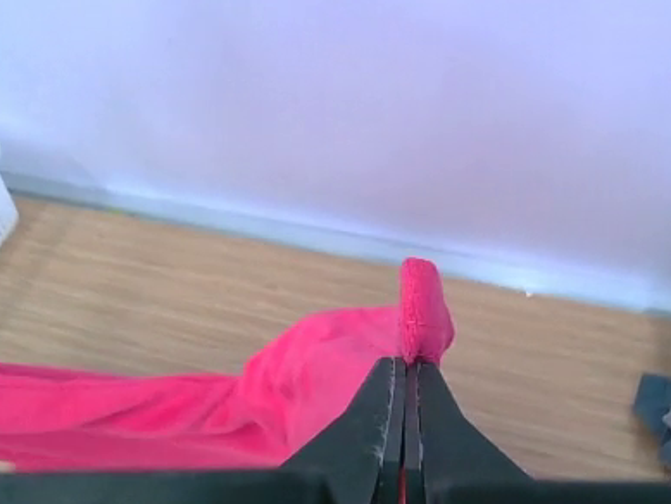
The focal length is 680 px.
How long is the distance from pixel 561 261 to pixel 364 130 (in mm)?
235

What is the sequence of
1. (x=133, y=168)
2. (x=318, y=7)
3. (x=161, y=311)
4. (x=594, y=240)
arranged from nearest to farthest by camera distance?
(x=318, y=7) < (x=594, y=240) < (x=161, y=311) < (x=133, y=168)

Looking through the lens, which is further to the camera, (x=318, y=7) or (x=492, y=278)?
(x=492, y=278)

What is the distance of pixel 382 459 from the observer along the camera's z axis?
0.086 metres

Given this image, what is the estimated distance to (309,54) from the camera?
0.546m

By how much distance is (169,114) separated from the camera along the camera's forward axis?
0.683m

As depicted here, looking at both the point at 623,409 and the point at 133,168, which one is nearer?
the point at 623,409

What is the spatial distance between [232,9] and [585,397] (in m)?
0.438

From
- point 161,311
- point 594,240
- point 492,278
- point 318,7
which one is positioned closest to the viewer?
point 318,7

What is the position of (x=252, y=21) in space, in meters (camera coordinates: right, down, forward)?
(-0.062, -0.176, 0.540)

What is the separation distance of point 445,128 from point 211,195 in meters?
0.326

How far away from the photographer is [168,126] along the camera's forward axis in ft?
2.303

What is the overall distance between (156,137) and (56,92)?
106 millimetres

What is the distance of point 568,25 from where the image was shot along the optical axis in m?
0.435

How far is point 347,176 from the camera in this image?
664 millimetres

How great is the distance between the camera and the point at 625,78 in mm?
451

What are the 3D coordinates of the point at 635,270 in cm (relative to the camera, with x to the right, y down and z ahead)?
(28.8, 1.7, 61.9)

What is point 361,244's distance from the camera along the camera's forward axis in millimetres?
730

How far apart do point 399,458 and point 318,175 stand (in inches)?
23.68

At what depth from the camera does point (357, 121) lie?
59.1cm

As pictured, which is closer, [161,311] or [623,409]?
[623,409]

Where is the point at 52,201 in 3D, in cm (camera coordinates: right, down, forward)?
(-34.1, -6.0, 87.2)

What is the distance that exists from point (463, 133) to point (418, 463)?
49.6 centimetres
